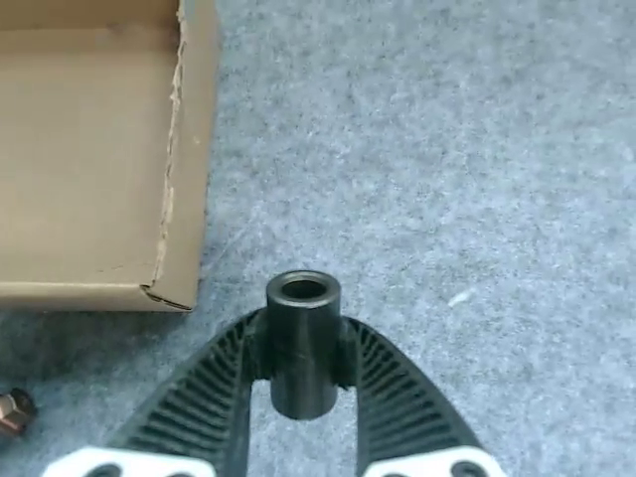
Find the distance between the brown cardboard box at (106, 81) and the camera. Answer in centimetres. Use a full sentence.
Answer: The camera sees the brown cardboard box at (106, 81) at a depth of 23 cm.
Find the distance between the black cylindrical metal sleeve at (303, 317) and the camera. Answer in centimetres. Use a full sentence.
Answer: The camera sees the black cylindrical metal sleeve at (303, 317) at a depth of 11 cm.
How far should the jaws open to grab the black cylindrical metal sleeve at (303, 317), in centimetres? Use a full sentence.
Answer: The estimated width of the black cylindrical metal sleeve at (303, 317) is 2 cm.
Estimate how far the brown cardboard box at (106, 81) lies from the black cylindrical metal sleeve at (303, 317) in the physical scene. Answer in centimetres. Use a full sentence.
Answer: The estimated distance from the brown cardboard box at (106, 81) to the black cylindrical metal sleeve at (303, 317) is 19 cm.
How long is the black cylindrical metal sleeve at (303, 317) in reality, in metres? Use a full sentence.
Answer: The actual length of the black cylindrical metal sleeve at (303, 317) is close to 0.04 m.
